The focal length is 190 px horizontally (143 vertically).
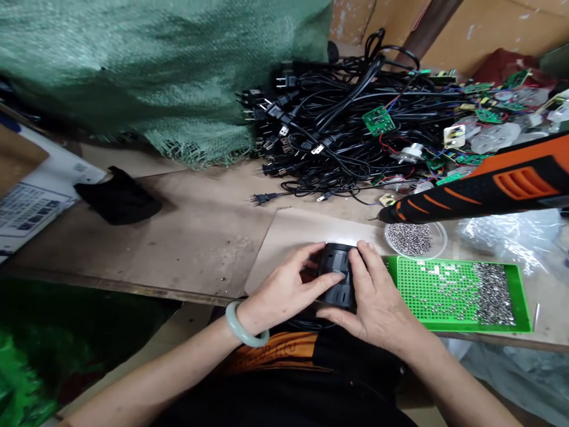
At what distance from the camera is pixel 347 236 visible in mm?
346

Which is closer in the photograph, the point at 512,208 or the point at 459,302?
the point at 512,208

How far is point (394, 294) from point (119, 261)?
1.404 feet

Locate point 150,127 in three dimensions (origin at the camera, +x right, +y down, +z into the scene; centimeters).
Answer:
(-19.2, -16.7, 30.9)

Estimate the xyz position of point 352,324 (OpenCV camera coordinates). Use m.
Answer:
(0.087, 0.187, 0.226)

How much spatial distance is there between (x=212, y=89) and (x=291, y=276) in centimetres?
34.6

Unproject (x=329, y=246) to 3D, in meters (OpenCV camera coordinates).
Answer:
(0.074, 0.071, 0.293)

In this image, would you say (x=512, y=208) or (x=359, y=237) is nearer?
(x=512, y=208)

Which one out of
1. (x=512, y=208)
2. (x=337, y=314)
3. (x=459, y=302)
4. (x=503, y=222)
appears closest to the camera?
(x=512, y=208)

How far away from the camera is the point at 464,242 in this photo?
1.058 ft

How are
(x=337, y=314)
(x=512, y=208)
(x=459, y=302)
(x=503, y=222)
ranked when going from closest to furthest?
(x=512, y=208) → (x=337, y=314) → (x=503, y=222) → (x=459, y=302)

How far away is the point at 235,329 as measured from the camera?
21.6 centimetres

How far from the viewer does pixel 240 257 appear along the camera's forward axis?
34.2 cm

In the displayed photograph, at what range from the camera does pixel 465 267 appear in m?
0.316

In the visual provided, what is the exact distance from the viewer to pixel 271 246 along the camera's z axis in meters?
0.343

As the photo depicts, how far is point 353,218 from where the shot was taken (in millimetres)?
357

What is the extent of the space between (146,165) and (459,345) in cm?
109.9

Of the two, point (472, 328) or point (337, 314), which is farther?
point (472, 328)

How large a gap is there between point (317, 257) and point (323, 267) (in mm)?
31

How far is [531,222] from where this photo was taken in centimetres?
25.7

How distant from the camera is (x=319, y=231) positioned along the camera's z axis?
1.149 ft

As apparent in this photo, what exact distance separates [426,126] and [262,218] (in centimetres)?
37.5

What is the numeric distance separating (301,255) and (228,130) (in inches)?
11.27
